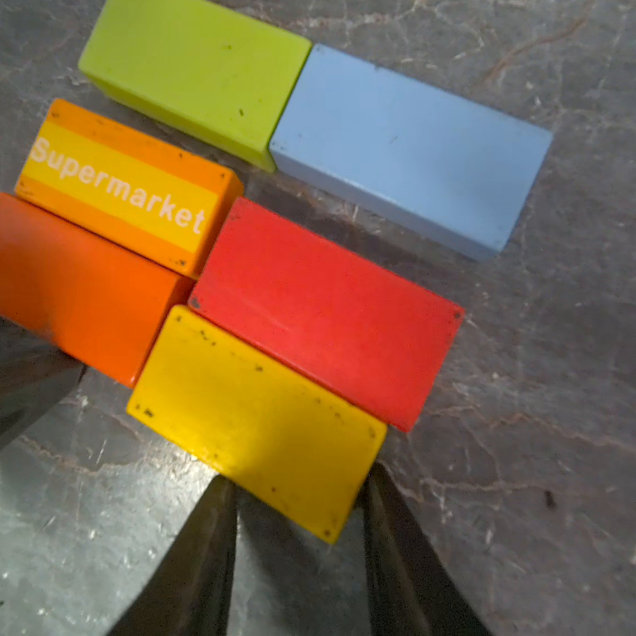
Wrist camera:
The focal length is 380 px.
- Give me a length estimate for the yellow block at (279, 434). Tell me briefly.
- I'd say 2.3 inches.
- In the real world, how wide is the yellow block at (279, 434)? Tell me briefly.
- 1.1 inches or so.
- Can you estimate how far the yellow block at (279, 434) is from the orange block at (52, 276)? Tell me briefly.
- They're about 2.9 inches apart.
